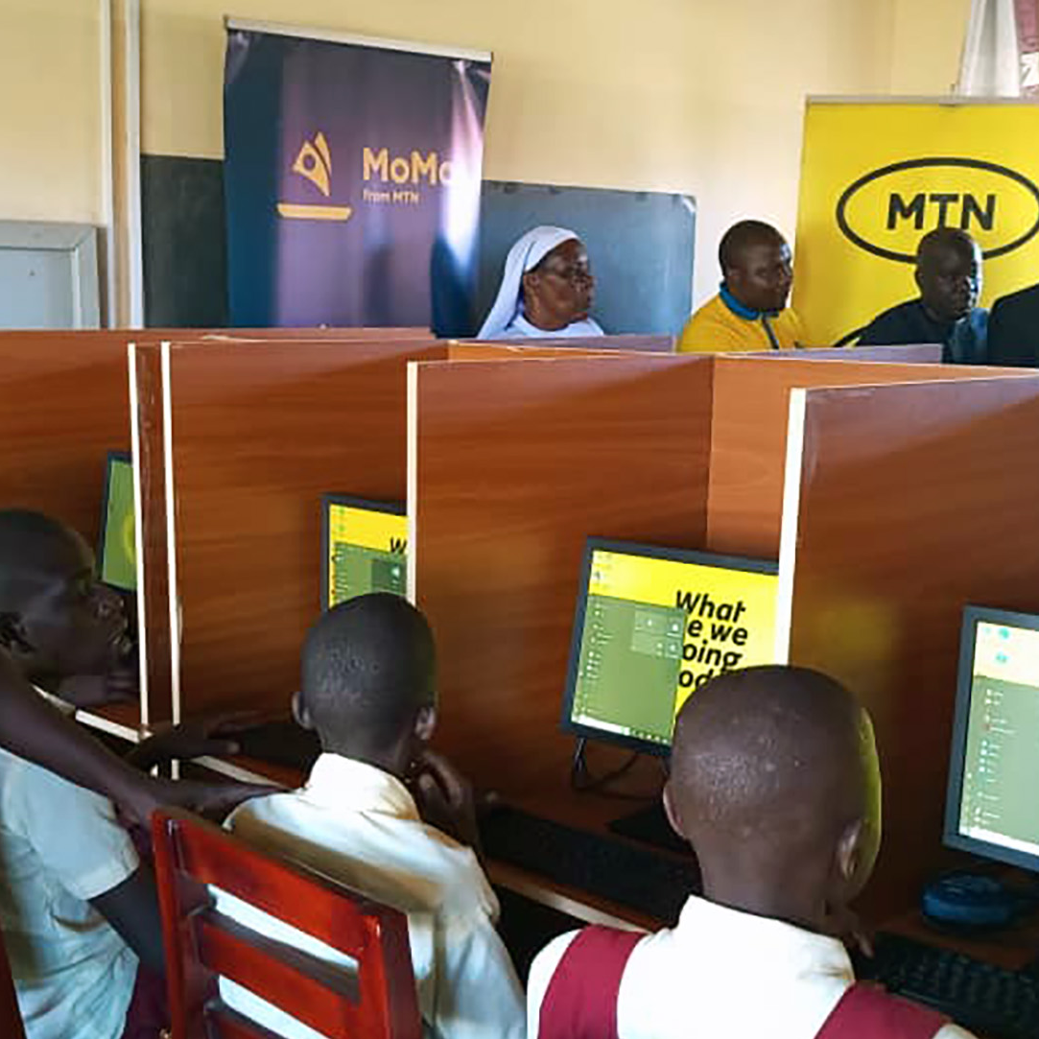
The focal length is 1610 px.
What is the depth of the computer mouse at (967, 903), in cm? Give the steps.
Opposite edges: (921, 895), (1025, 905)
Physical size ≈ 11.4 cm
Size in the image = √((1025 − 921)² + (905 − 895)²) = 104 px
Depth = focal length × physical size ÷ size in the image = 1610 × 11.4 ÷ 104 = 176.5 cm
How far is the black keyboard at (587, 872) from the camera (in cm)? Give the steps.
Opposite edges: (479, 828), (690, 895)
Physical size ≈ 27.1 cm
Size in the image = √((690 − 479)² + (895 − 828)²) = 221 px
Depth = focal length × physical size ÷ size in the image = 1610 × 27.1 ÷ 221 = 197.4 cm
